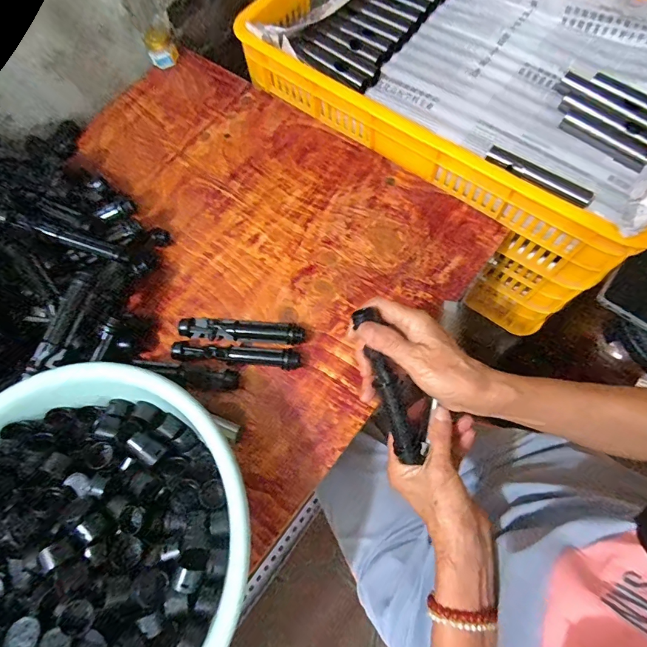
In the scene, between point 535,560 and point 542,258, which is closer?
point 535,560

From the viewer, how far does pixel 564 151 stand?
53.5 centimetres

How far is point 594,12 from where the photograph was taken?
59.2 centimetres

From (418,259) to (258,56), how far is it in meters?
0.371

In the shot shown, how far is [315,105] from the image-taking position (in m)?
0.566

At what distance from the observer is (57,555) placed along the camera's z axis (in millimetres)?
317

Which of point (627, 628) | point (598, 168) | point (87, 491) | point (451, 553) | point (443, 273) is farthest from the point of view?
point (598, 168)

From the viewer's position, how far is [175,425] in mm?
399

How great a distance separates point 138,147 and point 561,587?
69.5 centimetres

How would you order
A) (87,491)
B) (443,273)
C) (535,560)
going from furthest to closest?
(443,273) > (87,491) > (535,560)

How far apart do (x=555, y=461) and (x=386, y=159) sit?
0.424m

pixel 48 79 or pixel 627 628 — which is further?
pixel 48 79

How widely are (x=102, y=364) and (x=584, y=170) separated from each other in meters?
0.628

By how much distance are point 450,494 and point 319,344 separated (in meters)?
0.210

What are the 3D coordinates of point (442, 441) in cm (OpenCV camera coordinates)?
(10.2, 10.1, 33.4)

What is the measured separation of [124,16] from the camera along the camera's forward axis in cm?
58.0

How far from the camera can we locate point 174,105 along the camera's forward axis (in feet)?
2.002

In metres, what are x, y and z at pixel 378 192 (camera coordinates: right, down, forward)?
(0.073, -0.174, 0.516)

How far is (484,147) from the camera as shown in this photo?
1.816 ft

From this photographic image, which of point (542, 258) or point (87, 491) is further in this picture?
point (542, 258)

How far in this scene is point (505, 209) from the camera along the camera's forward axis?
1.596 ft

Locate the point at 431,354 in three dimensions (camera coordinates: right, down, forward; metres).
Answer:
(0.084, 0.024, 0.304)

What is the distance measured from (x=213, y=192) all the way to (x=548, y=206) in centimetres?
41.6
